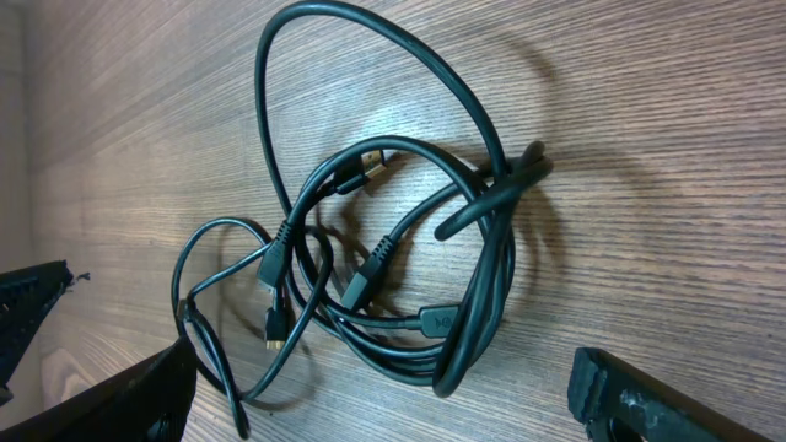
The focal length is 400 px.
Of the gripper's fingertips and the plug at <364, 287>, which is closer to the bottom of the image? the gripper's fingertips
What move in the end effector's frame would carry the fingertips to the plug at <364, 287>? 1.4 centimeters to the left, 5.0 centimeters down, 10.6 centimeters forward
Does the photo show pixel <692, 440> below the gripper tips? yes
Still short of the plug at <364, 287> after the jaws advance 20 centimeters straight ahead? no
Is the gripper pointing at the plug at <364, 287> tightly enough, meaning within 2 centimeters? no
